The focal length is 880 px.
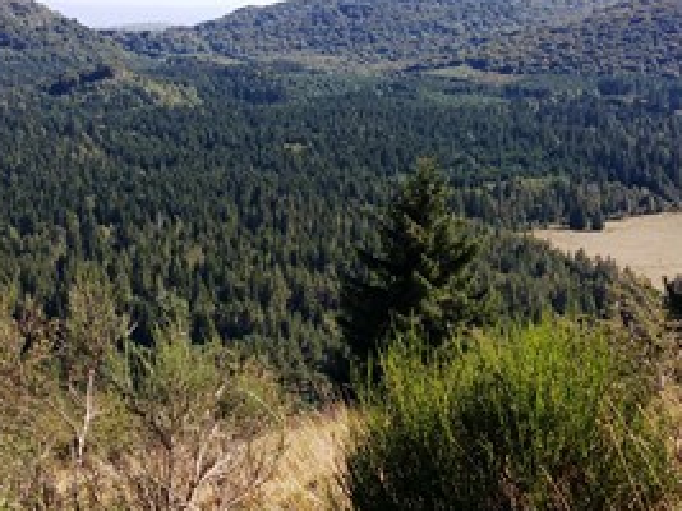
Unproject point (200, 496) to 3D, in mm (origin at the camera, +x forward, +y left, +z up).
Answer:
(4863, 778, -1318)

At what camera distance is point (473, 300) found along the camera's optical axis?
89.4 feet

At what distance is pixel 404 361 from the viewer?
135 inches

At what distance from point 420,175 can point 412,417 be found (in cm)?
2490

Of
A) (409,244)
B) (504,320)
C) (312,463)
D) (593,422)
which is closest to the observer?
(593,422)

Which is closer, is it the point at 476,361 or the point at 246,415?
the point at 476,361

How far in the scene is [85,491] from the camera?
5.03 metres

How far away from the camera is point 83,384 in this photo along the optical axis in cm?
944

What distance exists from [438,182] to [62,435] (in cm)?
2174

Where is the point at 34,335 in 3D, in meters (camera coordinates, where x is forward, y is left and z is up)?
(12.52, 4.43, -1.15)

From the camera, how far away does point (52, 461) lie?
6113 millimetres

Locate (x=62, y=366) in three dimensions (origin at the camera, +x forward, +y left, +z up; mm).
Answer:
(11625, 3722, -1475)

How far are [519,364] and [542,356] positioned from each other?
82mm

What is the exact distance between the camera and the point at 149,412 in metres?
5.51

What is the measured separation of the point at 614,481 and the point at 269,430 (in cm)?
462

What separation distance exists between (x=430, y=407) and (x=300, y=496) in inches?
90.7

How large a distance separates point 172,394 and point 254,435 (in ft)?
2.08

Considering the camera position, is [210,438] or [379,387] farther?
[210,438]

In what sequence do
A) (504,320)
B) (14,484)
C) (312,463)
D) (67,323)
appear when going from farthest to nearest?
(67,323) → (312,463) → (14,484) → (504,320)

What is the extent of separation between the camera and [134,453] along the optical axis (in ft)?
16.4

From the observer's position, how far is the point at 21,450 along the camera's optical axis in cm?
712

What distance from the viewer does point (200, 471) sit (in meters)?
4.58
